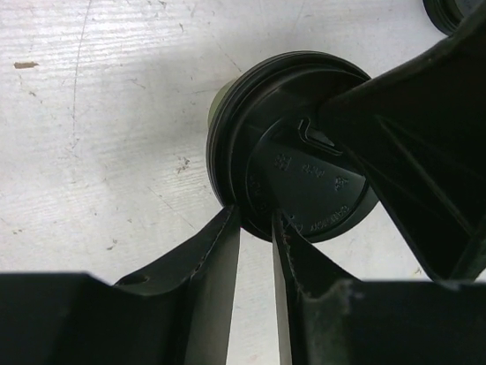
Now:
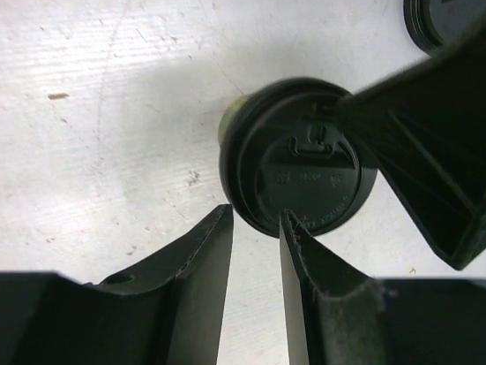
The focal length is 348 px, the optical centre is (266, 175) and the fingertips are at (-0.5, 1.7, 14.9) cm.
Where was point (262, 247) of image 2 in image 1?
[257, 245]
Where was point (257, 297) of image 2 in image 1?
[251, 298]
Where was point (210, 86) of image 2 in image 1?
[203, 60]
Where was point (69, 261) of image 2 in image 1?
[39, 255]
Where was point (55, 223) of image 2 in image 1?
[23, 212]
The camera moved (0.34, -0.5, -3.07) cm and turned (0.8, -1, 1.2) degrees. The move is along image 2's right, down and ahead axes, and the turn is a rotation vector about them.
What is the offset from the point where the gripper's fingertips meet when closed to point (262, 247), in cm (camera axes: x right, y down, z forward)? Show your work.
In image 1: (257, 245)
Lens distortion: small
Without the rotation = (257, 245) rotated by (-0.8, 1, -1.2) degrees = (265, 250)
Disparity in x = 265 - 262 = 3 px, too small to triangulate
Depth by eye ≈ 32.0 cm
Right of the camera = (x - centre x) * depth / focal length = (262 - 266) * 32.0 / 348 = -0.4 cm
Down from the camera = (y - centre y) * depth / focal length = (247 - 175) * 32.0 / 348 = 6.6 cm
Offset = (right, down, depth) - fingertips = (-0.4, 6.6, 32.0) - (-0.5, 1.7, 14.9) = (0.1, 4.9, 17.1) cm
Would closing now pinch that exact spot? no
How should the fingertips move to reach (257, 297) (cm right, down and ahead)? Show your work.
In image 1: (251, 298)
Lens distortion: small
Without the rotation = (251, 298) rotated by (-0.8, 1, -1.2) degrees = (260, 304)
Disparity in y = 304 - 297 = 7 px, too small to triangulate
Depth by eye ≈ 33.4 cm
Right of the camera = (x - centre x) * depth / focal length = (257 - 266) * 33.4 / 348 = -0.9 cm
Down from the camera = (y - centre y) * depth / focal length = (297 - 175) * 33.4 / 348 = 11.7 cm
Offset = (right, down, depth) - fingertips = (-0.9, 11.7, 33.4) - (-0.5, 1.7, 14.9) = (-0.4, 10.0, 18.5) cm
Would closing now pinch that exact spot? no
